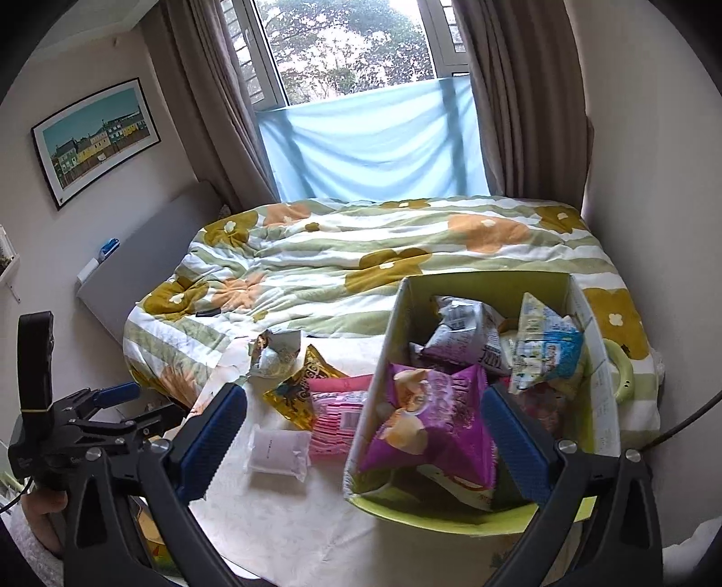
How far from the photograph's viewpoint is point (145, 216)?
3.743 ft

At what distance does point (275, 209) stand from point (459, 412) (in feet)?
4.449

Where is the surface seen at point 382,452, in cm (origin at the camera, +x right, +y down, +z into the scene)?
(1.8, 12.2, 20.9)

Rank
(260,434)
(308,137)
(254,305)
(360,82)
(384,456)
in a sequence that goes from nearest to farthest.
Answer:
(384,456), (260,434), (254,305), (360,82), (308,137)

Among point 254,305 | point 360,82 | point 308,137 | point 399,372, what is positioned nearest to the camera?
point 399,372

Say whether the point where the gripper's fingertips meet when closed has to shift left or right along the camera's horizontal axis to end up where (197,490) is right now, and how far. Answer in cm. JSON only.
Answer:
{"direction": "left", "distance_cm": 5.8}

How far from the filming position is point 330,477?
32.4cm

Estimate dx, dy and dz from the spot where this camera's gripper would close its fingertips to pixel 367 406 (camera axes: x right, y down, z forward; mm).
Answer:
(5, 60, 128)

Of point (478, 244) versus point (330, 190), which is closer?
point (478, 244)

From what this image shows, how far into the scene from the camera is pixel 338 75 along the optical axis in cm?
109.6

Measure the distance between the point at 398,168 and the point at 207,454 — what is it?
1555 mm

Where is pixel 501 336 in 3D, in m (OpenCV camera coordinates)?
(0.190, 0.039, 0.342)

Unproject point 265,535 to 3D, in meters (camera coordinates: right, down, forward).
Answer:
(-0.137, 0.323, 0.273)

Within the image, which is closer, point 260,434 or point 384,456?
point 384,456

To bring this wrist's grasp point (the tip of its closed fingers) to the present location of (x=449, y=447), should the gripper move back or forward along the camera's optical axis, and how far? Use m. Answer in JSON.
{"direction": "forward", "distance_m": 0.067}

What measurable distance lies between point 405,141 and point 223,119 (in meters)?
1.040

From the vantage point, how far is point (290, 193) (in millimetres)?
1628

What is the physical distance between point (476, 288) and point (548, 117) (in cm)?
119.2

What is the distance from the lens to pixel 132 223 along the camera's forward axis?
105.7cm

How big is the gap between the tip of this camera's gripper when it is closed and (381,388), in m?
0.156

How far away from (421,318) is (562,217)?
3.111 feet

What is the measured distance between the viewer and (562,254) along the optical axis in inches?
28.06

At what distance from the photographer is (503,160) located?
1.038 metres

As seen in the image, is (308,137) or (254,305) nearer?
(254,305)

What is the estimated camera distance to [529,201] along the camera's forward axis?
1043 mm

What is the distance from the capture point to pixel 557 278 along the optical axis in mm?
309

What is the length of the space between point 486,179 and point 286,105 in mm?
1192
